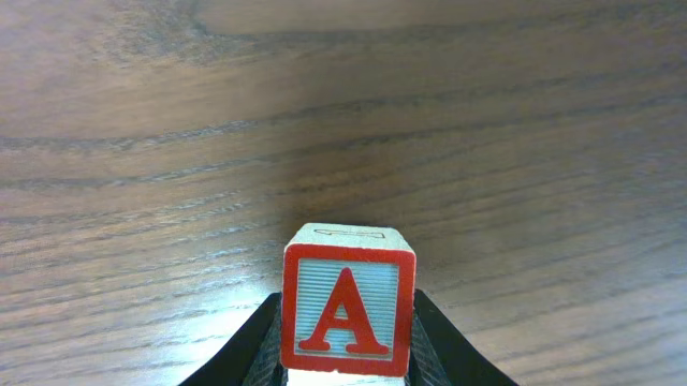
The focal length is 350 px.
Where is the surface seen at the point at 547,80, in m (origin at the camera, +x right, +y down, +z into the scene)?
(0.064, -0.034, 0.107)

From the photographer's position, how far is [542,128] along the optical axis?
0.11 m

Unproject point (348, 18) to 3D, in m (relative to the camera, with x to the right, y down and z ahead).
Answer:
(0.003, -0.053, 0.107)

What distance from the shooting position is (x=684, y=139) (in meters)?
0.11

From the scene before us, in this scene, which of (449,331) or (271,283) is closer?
(449,331)

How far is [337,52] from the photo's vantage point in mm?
108

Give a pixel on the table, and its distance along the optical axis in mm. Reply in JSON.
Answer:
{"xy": [130, 161], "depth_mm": 110}

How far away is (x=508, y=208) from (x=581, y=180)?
0.080 ft

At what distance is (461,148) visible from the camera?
4.28 inches

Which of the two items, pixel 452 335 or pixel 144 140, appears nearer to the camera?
pixel 452 335

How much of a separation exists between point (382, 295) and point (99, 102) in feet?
0.34

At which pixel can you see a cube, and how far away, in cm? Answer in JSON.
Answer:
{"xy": [346, 314], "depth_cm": 8.0}

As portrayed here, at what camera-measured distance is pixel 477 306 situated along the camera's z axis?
0.11m

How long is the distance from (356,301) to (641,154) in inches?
4.00

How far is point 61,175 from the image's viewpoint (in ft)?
0.36

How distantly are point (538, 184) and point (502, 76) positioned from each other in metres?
0.04

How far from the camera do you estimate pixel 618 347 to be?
112 mm

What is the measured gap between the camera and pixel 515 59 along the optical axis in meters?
0.11

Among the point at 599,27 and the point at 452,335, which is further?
the point at 599,27
